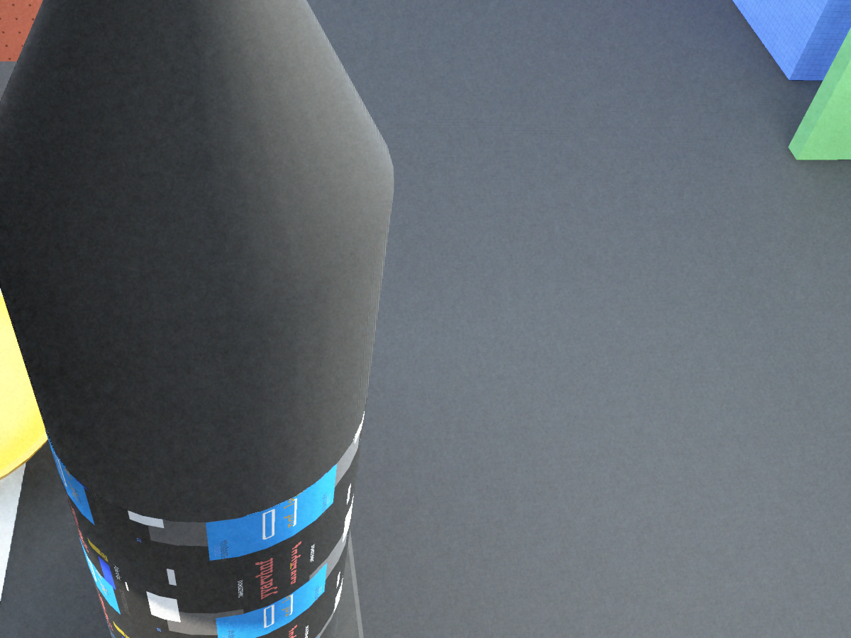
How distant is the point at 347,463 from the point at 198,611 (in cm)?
6.4

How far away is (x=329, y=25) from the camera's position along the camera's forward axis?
189.7 centimetres

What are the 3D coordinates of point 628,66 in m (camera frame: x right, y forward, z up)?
(0.427, 1.935, 0.530)

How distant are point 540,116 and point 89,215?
5.508 ft

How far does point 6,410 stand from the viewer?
416mm

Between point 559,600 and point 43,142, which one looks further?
point 559,600

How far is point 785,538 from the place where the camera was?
1.218 metres

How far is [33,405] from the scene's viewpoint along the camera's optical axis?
41.7 cm

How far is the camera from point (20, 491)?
39.6 centimetres

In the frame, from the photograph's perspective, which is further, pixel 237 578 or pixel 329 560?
pixel 329 560

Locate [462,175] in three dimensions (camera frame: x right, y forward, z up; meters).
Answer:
(0.065, 1.631, 0.254)

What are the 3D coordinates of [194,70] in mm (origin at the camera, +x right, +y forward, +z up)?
(-39, 156, 42)

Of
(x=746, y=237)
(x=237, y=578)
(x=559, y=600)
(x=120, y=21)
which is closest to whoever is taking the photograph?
(x=120, y=21)

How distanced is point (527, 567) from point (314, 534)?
36.57 inches

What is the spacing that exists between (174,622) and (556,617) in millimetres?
902

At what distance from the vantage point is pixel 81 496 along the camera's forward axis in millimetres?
238

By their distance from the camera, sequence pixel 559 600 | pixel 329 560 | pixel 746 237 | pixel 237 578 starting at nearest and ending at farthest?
pixel 237 578
pixel 329 560
pixel 559 600
pixel 746 237

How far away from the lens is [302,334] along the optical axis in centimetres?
18.9

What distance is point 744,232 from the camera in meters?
1.624

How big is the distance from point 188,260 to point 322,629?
201 millimetres

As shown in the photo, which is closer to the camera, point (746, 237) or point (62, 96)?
point (62, 96)

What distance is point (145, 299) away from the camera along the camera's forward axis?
169mm

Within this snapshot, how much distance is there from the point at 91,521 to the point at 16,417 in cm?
19.3
